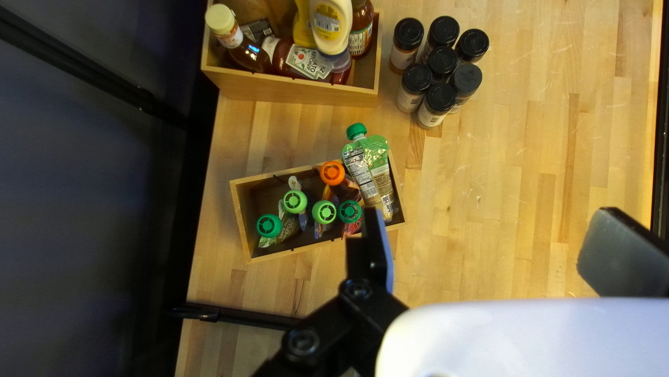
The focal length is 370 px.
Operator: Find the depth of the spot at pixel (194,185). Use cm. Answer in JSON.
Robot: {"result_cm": 89.0}
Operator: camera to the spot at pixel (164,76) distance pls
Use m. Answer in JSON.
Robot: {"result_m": 0.786}
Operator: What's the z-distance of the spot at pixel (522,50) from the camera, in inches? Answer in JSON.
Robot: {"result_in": 25.5}
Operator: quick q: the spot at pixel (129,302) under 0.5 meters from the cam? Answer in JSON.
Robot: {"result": false}
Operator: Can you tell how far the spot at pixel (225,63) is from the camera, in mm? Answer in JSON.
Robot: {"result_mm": 588}
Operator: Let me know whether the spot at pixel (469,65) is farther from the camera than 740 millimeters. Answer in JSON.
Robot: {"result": false}
